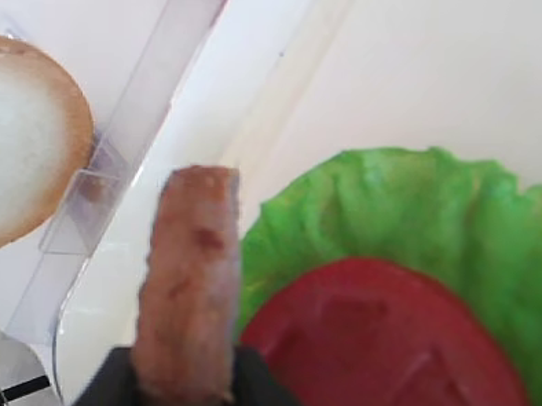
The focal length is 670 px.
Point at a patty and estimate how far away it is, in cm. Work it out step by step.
Position in the image: (187, 277)
Endpoints: (137, 383), (232, 388)
Size in the image = sqrt((232 - 137)**2 + (388 - 383)**2) = 95 px
Physical size ~ 1.5 cm
Depth = focal length * physical size / size in the image = 670 * 1.5 / 95 = 10.6 cm
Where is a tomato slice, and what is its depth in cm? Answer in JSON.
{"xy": [387, 386], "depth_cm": 14.7}
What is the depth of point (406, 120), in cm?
18.6
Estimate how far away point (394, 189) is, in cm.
16.2
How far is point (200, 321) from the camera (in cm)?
10.3
